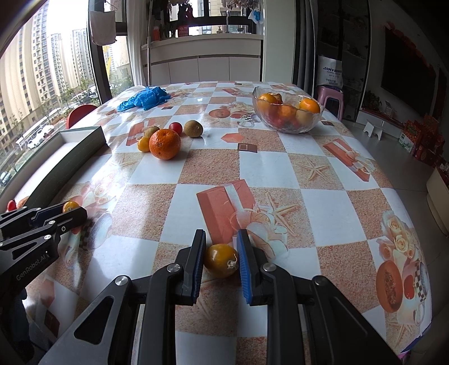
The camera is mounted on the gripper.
[request] How wide does the hand have to open to take the orange @ (x=164, y=141)? Reply in plain English.
[reply] roughly 3.7 cm
[request] What's the camera depth reading for the orange @ (x=164, y=141)? Reply in plain English.
[reply] About 18.4 cm.
